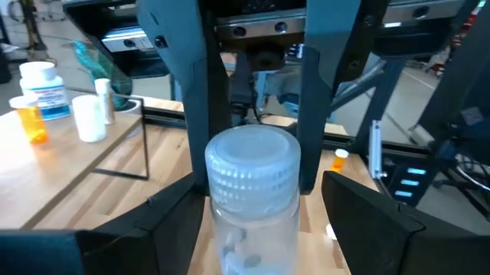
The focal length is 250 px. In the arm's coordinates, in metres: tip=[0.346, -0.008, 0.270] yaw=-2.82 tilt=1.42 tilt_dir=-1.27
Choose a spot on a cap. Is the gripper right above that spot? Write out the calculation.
Cap: pixel (253, 176)
Going straight down, the gripper lands at: (269, 182)
Error right in the image ≈ -0.009 m
Error up in the image ≈ -0.019 m (as if seen from straight overhead; perspective puts the point's pixel above the landing spot)
Image right, in the arm's axes = (cos(yaw), sin(yaw)) = (cos(-2.82), sin(-2.82)) = (-0.949, -0.316)
Image up, in the arm's axes = (-sin(yaw), cos(yaw)) = (0.316, -0.949)
Move = error right * image right + error up * image up = -0.009 * (-0.949, -0.316) + (-0.019) * (0.316, -0.949) = (0.003, 0.021) m
New position = tip + move = (0.346, -0.008) + (0.003, 0.021) = (0.349, 0.013) m
Length of the move = sqrt(0.003^2 + 0.021^2) = 0.021 m
Lined up (within 0.02 m)? 0.021 >= 0.02, so no
